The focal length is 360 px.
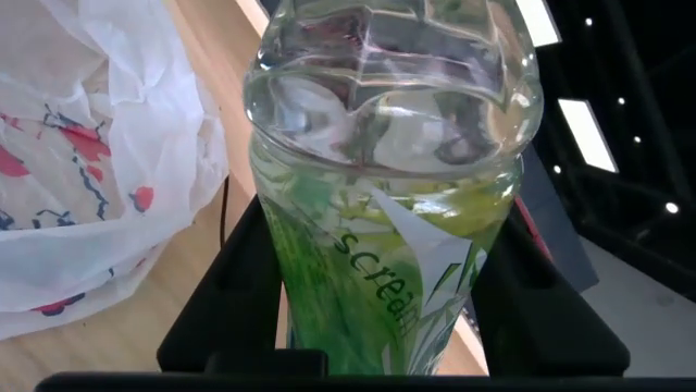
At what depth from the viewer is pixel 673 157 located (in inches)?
117.61

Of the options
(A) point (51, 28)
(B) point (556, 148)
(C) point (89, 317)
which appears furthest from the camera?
(B) point (556, 148)

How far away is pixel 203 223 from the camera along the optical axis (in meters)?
0.383

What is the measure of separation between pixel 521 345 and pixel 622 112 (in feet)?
13.361

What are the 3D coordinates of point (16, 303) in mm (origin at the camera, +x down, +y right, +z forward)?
(49, -151, 165)

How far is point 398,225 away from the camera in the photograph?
2.83 inches

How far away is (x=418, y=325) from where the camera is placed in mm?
88

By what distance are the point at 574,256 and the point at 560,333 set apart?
2.601 m

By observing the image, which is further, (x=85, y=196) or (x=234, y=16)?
(x=234, y=16)

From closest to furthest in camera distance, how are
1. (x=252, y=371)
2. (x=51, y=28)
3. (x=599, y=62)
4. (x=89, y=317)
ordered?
1. (x=252, y=371)
2. (x=89, y=317)
3. (x=51, y=28)
4. (x=599, y=62)

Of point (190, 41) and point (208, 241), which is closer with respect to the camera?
point (208, 241)

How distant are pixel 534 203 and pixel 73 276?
2.286 metres

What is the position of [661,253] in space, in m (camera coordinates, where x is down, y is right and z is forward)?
(0.558, 3.087, 3.480)

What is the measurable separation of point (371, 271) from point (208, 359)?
3.6 centimetres

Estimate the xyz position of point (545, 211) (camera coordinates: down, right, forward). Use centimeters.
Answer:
(9.5, 119.0, 212.6)

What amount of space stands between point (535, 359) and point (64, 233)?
8.56 inches

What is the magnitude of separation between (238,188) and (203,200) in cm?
21.7

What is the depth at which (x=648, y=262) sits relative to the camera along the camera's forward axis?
138.43 inches

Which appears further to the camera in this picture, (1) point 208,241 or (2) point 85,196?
(1) point 208,241

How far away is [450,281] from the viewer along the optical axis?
0.083 metres

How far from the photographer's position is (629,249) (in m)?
3.723

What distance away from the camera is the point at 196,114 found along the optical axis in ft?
1.172

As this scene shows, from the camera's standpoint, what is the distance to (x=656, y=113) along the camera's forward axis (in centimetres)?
294.5
